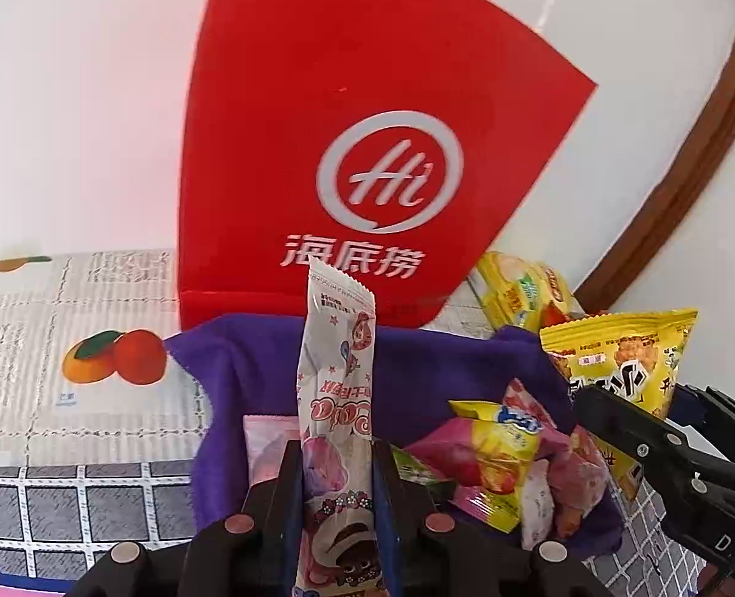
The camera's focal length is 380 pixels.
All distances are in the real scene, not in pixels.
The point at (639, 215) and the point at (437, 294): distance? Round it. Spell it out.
fifty-two centimetres
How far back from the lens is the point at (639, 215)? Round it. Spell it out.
fifty-four centimetres
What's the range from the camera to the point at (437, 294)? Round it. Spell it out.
thirty-one centimetres
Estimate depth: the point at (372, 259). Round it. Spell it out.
twenty-five centimetres
